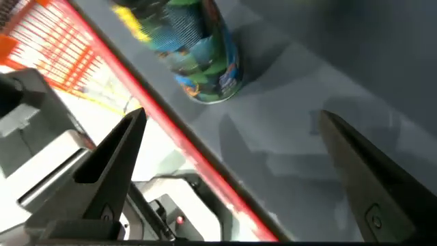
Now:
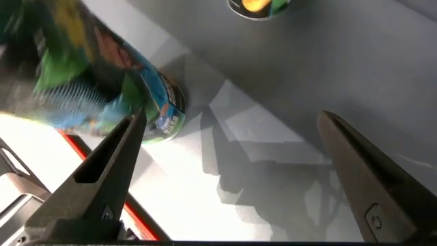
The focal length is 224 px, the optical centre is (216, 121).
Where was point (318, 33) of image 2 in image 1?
out of view
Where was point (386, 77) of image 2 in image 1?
out of view
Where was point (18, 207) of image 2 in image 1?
[76, 161]
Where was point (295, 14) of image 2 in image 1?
out of view
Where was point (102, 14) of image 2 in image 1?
out of view
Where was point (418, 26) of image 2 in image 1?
out of view
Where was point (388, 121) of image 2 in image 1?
out of view
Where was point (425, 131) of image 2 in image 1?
out of view
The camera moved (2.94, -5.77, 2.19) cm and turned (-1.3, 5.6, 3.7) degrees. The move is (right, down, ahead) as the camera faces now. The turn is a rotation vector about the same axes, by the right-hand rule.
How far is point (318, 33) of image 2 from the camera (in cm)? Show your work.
Match in image 1: out of view, so can't triangulate
Estimated depth ≈ 22.9 cm
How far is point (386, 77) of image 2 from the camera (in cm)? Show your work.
Match in image 1: out of view, so can't triangulate
Estimated depth ≈ 20.9 cm
